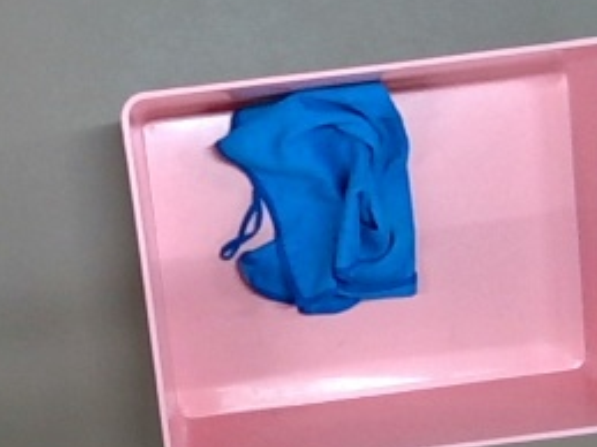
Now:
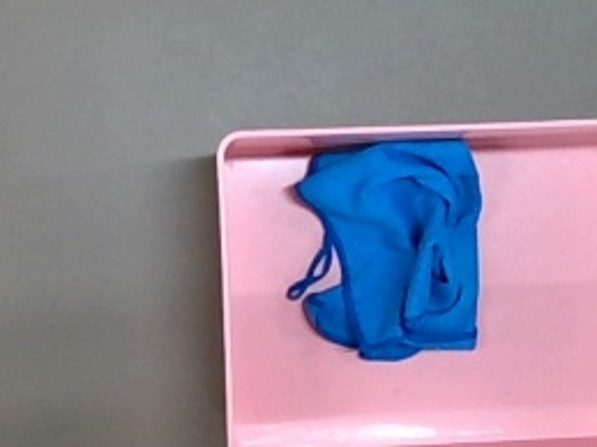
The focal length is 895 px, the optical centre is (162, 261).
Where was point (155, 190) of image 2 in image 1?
[76, 159]
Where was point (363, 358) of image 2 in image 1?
[302, 313]
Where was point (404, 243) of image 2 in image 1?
[332, 192]
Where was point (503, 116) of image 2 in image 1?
[420, 53]
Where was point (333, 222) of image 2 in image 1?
[259, 177]
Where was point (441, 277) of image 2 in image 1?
[370, 224]
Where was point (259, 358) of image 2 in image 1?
[197, 321]
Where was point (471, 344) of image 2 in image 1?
[411, 290]
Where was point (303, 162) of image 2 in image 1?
[224, 118]
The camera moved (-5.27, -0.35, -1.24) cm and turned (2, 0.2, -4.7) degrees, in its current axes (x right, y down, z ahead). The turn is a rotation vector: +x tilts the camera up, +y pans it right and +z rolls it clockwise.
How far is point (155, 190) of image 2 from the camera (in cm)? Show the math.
Match in image 1: (76, 159)
Lens distortion: small
Without the rotation = (76, 159) rotated by (-2, -0.2, 4.7) degrees = (80, 184)
Parallax in x = 80 − 155 = -75 px
Pixels from centre = 80 − 162 = -82 px
Depth = (focal length × move right − pixels from centre × move ahead) ÷ parallax = (895 × (-5.27) − (-82) × (-1.24)) ÷ (-75) = (-4716.65 − 101.68) ÷ (-75) = -4818.33 ÷ (-75) = 64.2 cm
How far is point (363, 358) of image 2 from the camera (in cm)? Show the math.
Match in image 1: (302, 313)
Lens distortion: small
Without the rotation = (302, 313) rotated by (-2, -0.2, 4.7) degrees = (293, 356)
Parallax in x = 293 − 363 = -70 px
Pixels from centre = 293 − 162 = 131 px
Depth = (focal length × move right − pixels from centre × move ahead) ÷ parallax = (895 × (-5.27) − 131 × (-1.24)) ÷ (-70) = (-4716.65 − (-162.44)) ÷ (-70) = -4554.21 ÷ (-70) = 65.1 cm
